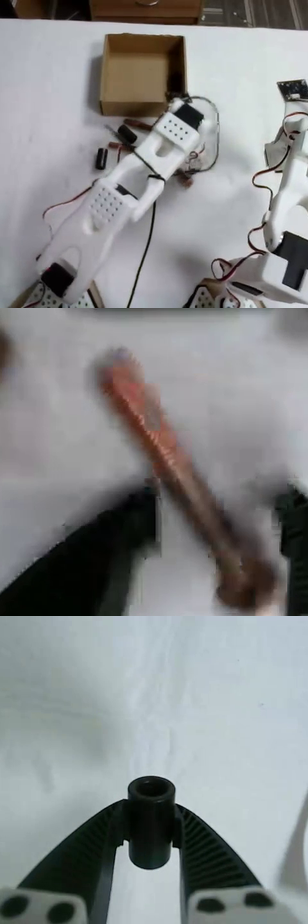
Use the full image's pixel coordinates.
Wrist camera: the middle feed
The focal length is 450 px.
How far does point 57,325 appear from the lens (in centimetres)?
10.3

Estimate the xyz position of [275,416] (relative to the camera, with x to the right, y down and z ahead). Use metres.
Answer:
(0.030, -0.011, 0.108)

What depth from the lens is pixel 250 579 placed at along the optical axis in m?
0.128

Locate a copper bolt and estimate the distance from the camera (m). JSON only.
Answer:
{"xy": [174, 466], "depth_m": 0.114}

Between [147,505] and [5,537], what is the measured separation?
0.048 metres

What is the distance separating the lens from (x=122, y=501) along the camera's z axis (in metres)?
0.125

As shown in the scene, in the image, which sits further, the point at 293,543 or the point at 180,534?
the point at 180,534

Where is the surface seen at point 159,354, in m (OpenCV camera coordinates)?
(0.001, -0.025, 0.103)

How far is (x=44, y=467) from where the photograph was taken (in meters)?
0.125

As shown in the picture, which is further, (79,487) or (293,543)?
(79,487)

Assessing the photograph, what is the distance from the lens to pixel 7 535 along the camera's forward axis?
0.140m

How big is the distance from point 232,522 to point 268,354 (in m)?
0.050

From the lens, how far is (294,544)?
0.337ft

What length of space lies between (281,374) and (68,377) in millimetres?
51

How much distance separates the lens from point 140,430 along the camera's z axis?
4.29 inches

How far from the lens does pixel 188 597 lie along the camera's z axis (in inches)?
5.69

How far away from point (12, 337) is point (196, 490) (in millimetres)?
59
